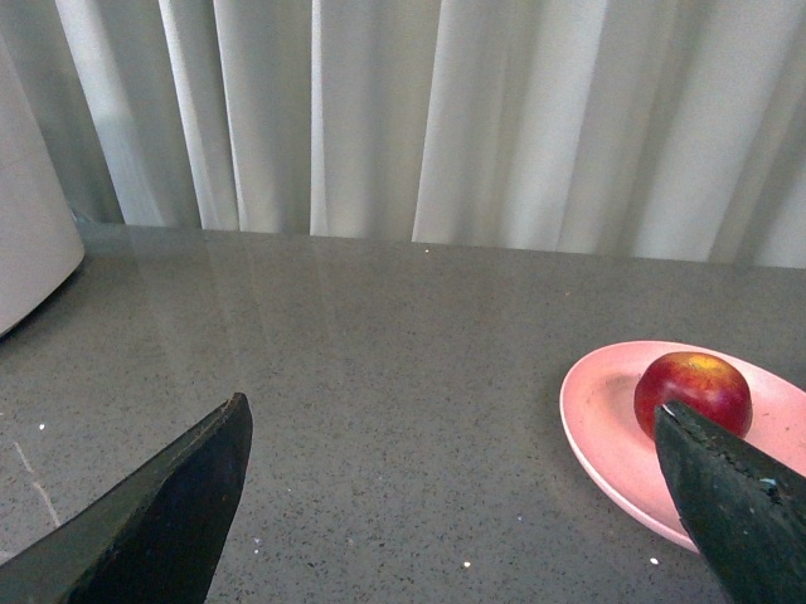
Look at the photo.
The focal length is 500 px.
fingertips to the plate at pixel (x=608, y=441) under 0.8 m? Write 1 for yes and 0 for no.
1

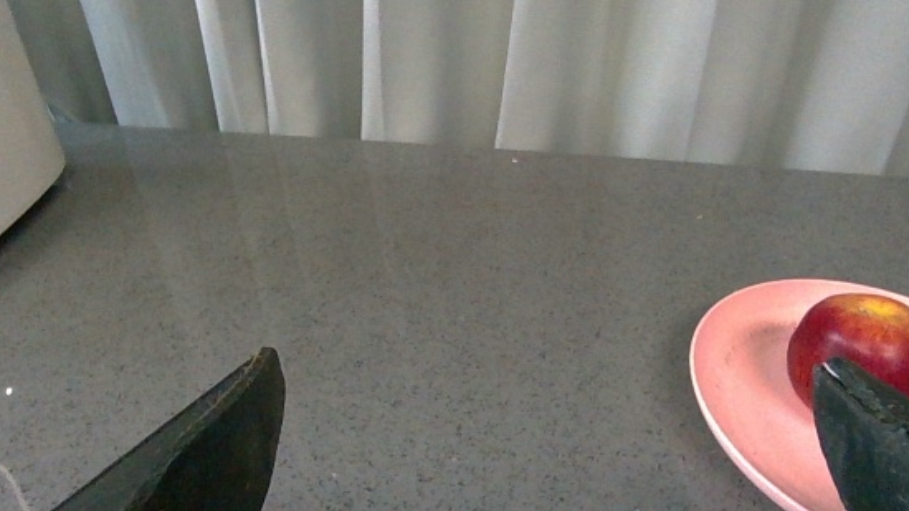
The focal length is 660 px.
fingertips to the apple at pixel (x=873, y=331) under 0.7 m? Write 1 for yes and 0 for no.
1

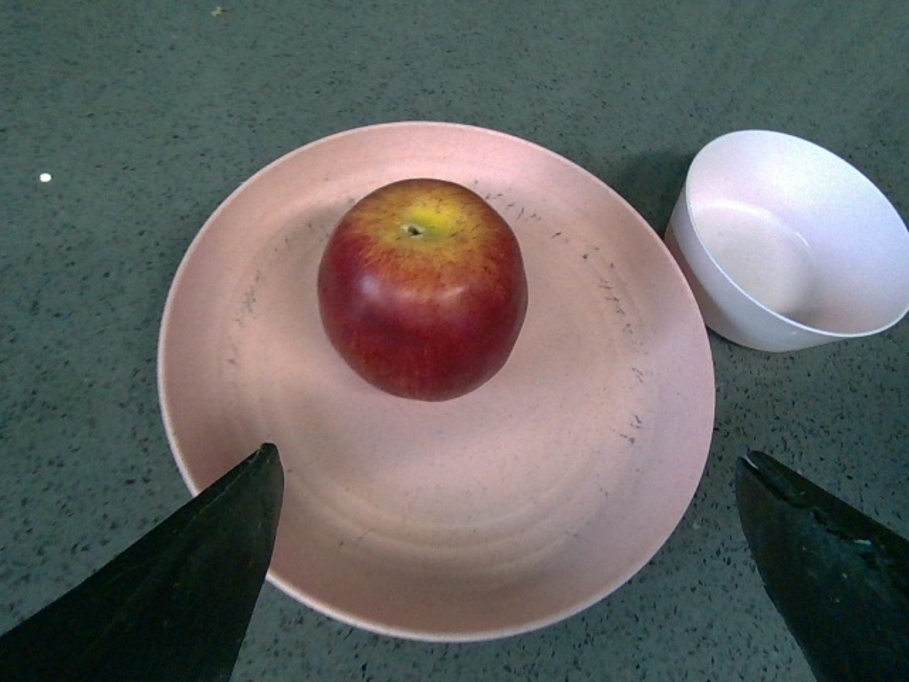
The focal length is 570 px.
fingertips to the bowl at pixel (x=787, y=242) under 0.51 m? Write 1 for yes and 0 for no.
1

